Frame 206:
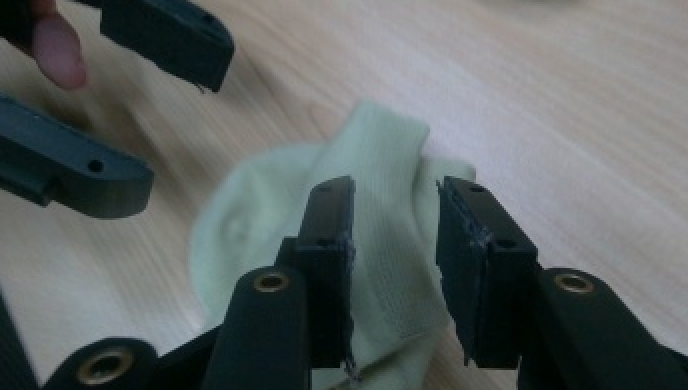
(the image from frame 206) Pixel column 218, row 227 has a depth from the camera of 14 centimeters.
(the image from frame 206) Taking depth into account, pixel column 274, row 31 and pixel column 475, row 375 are 16 centimeters apart.
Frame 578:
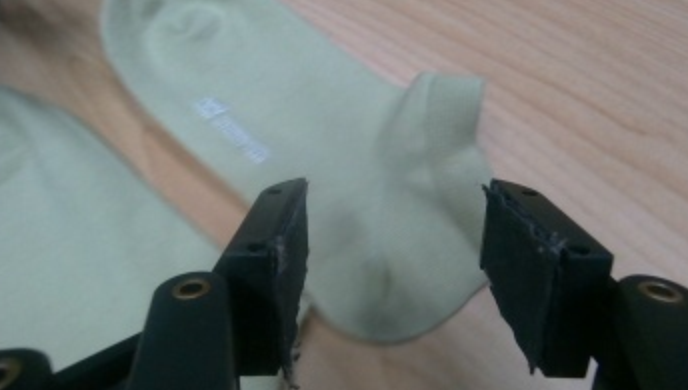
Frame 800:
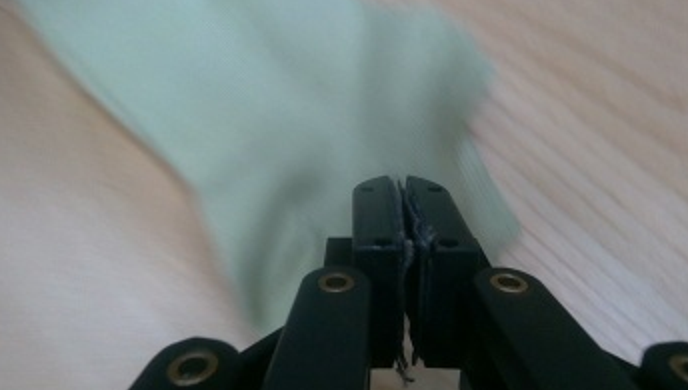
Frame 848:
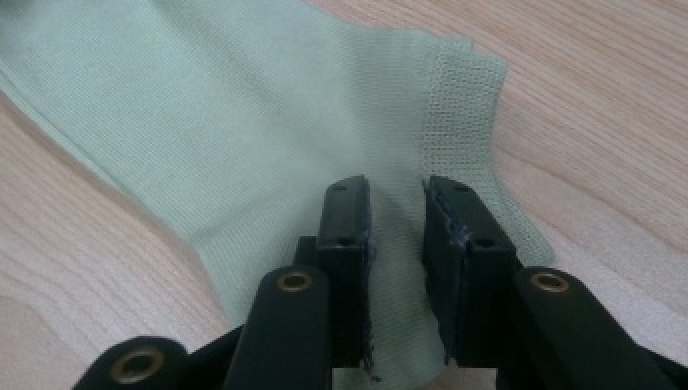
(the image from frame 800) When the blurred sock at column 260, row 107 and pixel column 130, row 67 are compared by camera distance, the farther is pixel column 130, row 67.
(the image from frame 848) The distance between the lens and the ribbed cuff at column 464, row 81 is 10 centimeters.
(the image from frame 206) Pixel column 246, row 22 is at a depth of 20 centimeters.
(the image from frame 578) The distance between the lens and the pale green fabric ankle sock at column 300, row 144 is 17 centimeters.
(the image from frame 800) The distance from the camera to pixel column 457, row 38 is 14 centimeters.
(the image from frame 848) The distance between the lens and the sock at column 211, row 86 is 12 centimeters.
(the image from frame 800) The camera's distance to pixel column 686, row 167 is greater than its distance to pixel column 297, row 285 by 3 centimeters.
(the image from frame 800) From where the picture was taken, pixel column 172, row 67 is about 13 centimeters away.
